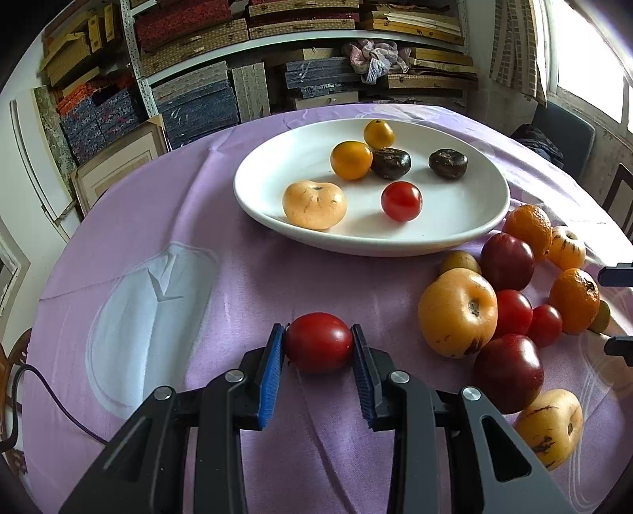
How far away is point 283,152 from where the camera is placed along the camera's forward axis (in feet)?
0.832

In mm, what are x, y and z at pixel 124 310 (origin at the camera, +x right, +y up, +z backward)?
(-165, -36, -158)

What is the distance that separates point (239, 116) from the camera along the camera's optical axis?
102.6 centimetres

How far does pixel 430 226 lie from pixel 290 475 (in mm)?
183

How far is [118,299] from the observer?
168mm

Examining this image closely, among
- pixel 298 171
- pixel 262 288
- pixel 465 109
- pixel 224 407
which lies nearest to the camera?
pixel 224 407

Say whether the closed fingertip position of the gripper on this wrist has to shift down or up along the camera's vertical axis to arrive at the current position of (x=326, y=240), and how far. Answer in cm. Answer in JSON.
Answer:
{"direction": "up", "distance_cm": 5.0}

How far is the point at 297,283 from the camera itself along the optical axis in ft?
0.515

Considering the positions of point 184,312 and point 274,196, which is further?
point 274,196

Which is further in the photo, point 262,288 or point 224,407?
point 262,288

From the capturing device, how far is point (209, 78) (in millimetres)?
820

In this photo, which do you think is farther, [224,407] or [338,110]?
[338,110]

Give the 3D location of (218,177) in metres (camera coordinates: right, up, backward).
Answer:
(-0.128, 0.119, -0.283)

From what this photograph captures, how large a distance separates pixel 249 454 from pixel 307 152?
29.0 cm

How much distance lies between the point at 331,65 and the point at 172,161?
104.9 cm

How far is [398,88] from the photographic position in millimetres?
994

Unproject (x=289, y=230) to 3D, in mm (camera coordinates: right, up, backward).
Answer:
(-16, 22, -138)

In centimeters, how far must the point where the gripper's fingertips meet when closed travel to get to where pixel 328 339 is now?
2.9

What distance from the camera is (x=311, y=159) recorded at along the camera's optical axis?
25.9 cm

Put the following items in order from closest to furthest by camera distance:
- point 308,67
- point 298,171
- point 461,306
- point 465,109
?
point 461,306 < point 298,171 < point 308,67 < point 465,109

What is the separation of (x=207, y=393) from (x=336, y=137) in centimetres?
30.6

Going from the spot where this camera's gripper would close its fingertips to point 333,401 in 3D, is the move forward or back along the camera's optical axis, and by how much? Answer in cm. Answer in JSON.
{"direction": "back", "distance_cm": 2.2}

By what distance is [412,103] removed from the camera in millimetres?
1063

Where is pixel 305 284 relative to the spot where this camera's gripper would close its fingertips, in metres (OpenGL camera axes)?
(-0.007, 0.025, -0.025)

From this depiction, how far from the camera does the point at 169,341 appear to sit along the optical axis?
0.452ft

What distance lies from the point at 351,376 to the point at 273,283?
3.07 inches

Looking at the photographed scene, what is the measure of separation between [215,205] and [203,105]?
1.103 metres
